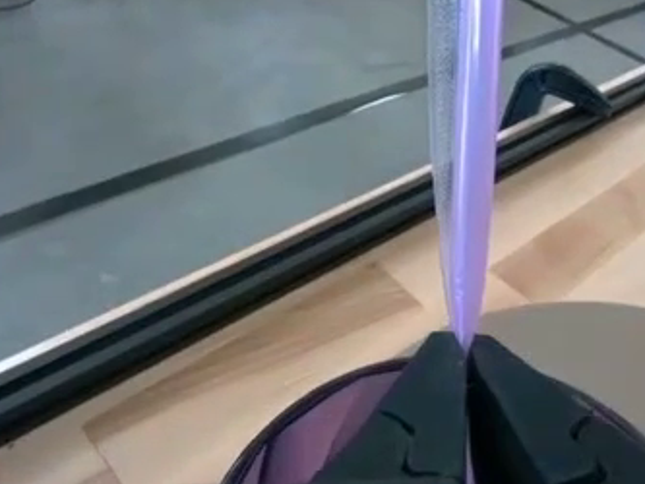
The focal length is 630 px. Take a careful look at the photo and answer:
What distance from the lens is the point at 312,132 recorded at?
5.863ft

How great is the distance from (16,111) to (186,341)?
5.490 feet

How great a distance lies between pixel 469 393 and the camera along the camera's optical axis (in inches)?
3.39

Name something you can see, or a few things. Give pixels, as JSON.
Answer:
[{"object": "lilac utensil", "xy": [467, 111]}]

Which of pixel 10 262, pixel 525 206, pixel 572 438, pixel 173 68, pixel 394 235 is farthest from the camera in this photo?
pixel 173 68

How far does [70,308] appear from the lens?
4.275 feet

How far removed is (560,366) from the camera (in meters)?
0.317

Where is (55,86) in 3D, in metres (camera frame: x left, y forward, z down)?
(0.722, 1.843, -0.427)

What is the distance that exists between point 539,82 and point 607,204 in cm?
13.1

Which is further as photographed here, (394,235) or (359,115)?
(359,115)

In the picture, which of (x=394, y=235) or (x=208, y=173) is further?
(x=208, y=173)

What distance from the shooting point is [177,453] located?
24.2cm

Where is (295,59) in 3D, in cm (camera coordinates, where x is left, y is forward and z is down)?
(8.0, 207.2, -59.2)

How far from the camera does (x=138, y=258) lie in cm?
140.7

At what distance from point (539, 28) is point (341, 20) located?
29.14 inches

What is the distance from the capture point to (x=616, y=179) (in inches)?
18.47

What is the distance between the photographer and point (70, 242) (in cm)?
142.7

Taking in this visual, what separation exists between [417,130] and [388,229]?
1548 millimetres
